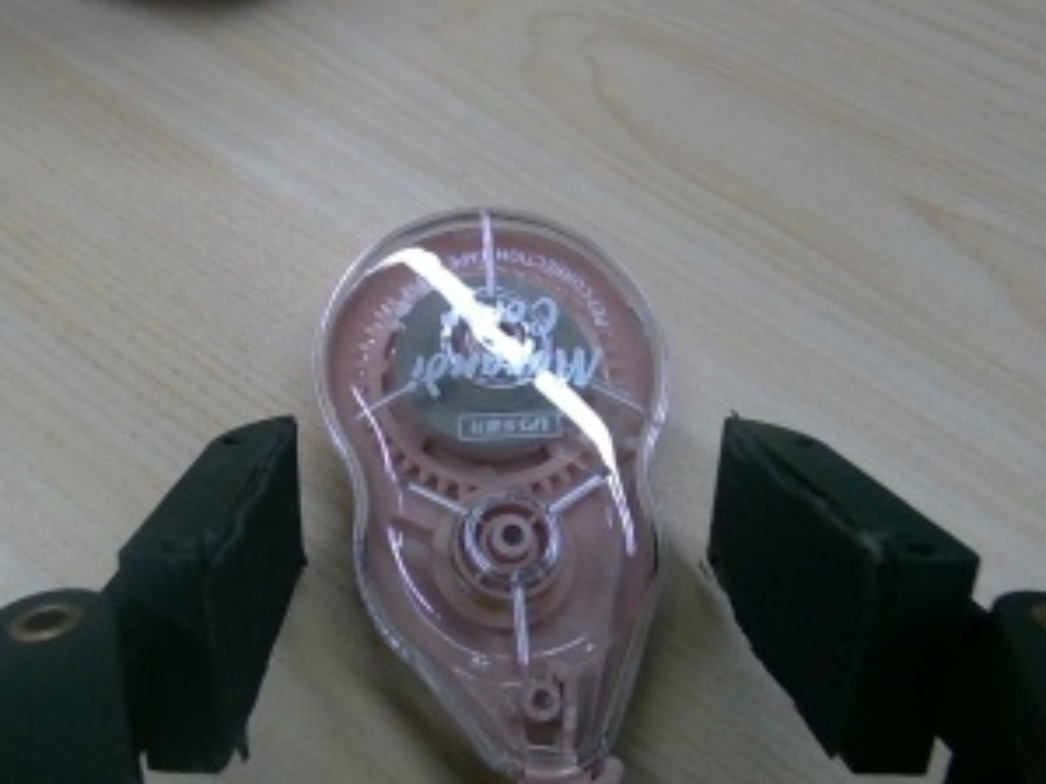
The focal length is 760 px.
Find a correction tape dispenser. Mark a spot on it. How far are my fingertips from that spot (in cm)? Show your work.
Where the fingertips would meet: at (503, 463), depth ~ 11.2 cm
Correction tape dispenser: at (495, 488), depth ~ 8.7 cm
Ahead = object depth - fingertip depth = 8.7 - 11.2 = -2.5 cm
Right of the fingertips ~ -0.3 cm
Down from the fingertips ~ 0.1 cm
Straight-line distance = sqrt(ahead**2 + right**2 + down**2) = sqrt((-2.5)**2 + (-0.3)**2 + 0.1**2) = 2.5 cm
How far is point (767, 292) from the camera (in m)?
0.133
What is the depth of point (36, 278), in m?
0.129
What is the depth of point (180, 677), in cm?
6.3
